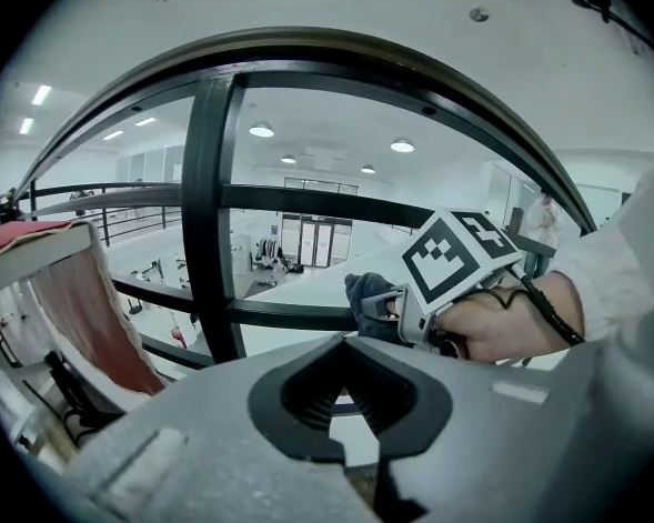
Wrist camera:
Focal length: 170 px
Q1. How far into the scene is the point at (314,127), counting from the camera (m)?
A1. about 4.418 meters

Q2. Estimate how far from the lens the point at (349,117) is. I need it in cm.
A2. about 368.1 centimeters

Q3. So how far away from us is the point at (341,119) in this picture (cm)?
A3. about 384.8 centimeters

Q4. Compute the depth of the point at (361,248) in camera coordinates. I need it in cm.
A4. about 833.6 centimeters

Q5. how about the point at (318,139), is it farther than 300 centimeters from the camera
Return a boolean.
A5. true

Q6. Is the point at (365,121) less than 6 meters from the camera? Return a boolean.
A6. true

